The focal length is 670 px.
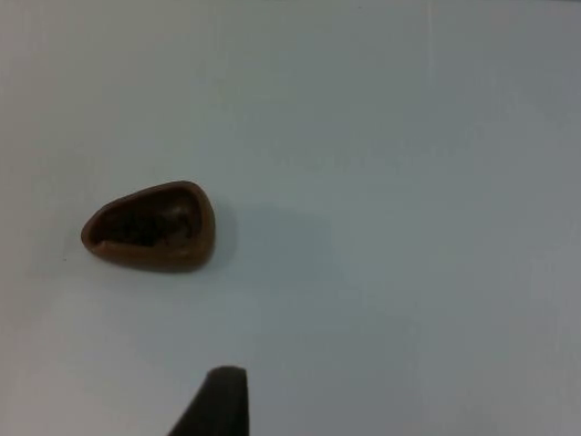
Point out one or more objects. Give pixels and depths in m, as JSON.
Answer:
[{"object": "cup", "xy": [152, 228], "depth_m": 0.500}]

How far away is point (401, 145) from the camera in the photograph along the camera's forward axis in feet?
1.894

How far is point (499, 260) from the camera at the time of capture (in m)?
0.494

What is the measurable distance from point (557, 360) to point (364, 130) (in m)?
0.250

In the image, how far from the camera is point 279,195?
0.534 meters

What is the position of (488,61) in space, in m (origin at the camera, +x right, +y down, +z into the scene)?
(0.191, -0.151, 0.661)

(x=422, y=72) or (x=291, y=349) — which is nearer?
(x=291, y=349)

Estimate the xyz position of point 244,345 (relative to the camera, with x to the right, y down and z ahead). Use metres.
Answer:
(-0.031, 0.084, 0.441)

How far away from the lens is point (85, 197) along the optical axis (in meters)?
0.529

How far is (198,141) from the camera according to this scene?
57.6cm

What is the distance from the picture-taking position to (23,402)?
1.353ft

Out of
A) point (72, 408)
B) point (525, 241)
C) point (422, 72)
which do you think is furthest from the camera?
point (422, 72)

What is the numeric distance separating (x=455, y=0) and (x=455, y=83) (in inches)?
5.78

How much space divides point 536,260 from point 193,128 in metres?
0.298

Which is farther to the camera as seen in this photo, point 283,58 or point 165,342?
point 283,58

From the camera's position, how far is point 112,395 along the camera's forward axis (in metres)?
0.416

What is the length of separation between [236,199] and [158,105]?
13.8 centimetres

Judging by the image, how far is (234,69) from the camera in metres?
0.645
